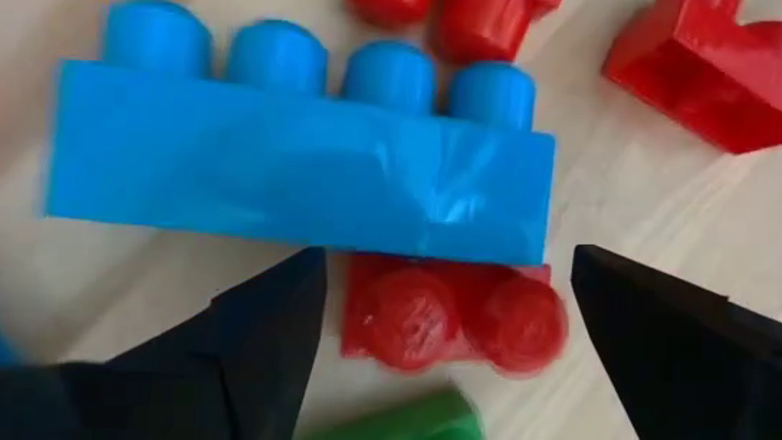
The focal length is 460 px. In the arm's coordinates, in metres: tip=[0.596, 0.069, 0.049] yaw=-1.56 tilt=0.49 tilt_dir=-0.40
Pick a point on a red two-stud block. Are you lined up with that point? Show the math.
Red two-stud block: pixel (454, 314)
Going straight down, the gripper lands at: (435, 257)
Error right in the picture ≈ 0.006 m
Error up in the picture ≈ -0.016 m
Picture right, in the arm's axes = (cos(yaw), sin(yaw)) = (cos(-1.56), sin(-1.56)) = (0.011, -1.000)
Picture up, in the arm's axes = (-sin(yaw), cos(yaw)) = (1.000, 0.011)
Move = error right × picture right + error up × picture up = 0.006 × (0.011, -1.000) + (-0.016) × (1.000, 0.011) = (-0.016, -0.006) m
New position = tip + move = (0.596, 0.069) + (-0.016, -0.006) = (0.580, 0.063) m
Distance to move = √((-0.016)² + (-0.006)²) = 0.017 m
Lined up (within 0.02 m)? 0.017 < 0.02, so yes
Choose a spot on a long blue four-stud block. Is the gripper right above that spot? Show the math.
Long blue four-stud block: pixel (302, 174)
Going straight down, the gripper lands at: (435, 257)
Error right in the picture ≈ -0.035 m
Error up in the picture ≈ 0.020 m
Picture right, in the arm's axes = (cos(yaw), sin(yaw)) = (cos(-1.56), sin(-1.56)) = (0.011, -1.000)
Picture up, in the arm's axes = (-sin(yaw), cos(yaw)) = (1.000, 0.011)
Move = error right × picture right + error up × picture up = -0.035 × (0.011, -1.000) + 0.020 × (1.000, 0.011) = (0.020, 0.035) m
New position = tip + move = (0.596, 0.069) + (0.020, 0.035) = (0.616, 0.104) m
Distance to move = √(0.020² + 0.035²) = 0.040 m
Lined up (within 0.02 m)? 0.040 ≥ 0.02, so no
